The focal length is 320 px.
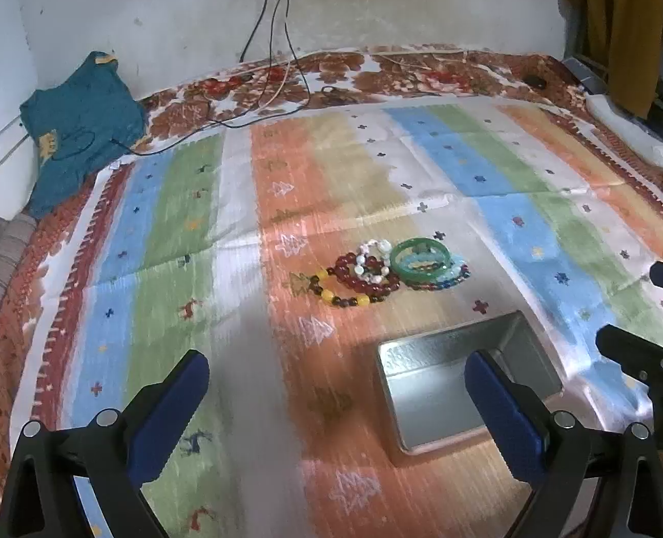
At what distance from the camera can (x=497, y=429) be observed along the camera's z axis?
7.8 cm

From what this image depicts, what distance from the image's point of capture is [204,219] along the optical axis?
451 mm

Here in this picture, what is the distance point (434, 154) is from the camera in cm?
53.4

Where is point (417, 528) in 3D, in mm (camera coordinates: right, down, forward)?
(66, 203, 177)

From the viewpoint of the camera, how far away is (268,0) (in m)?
0.694

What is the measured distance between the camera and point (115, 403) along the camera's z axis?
26.2 cm

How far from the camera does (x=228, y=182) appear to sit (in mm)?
509

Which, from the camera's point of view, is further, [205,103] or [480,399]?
[205,103]

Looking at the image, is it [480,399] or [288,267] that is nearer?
[480,399]

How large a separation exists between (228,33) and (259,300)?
915mm

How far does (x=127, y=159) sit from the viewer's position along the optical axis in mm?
627

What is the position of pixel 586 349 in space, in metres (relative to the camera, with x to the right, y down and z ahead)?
(0.292, 0.094, 0.264)

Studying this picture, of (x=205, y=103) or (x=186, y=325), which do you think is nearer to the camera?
(x=186, y=325)

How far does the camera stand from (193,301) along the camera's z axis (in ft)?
1.154

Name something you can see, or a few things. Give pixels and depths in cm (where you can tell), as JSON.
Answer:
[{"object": "yellow-and-dark bead bracelet", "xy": [333, 298]}, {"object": "white power strip", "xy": [634, 133]}, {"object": "striped cloth", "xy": [178, 235], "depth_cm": 43.0}, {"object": "teal garment", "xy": [75, 127]}, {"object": "green bangle", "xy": [418, 257]}]

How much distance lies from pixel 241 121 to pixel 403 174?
42.9cm

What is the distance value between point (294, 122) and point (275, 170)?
0.652 feet

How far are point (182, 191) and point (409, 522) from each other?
0.573 m
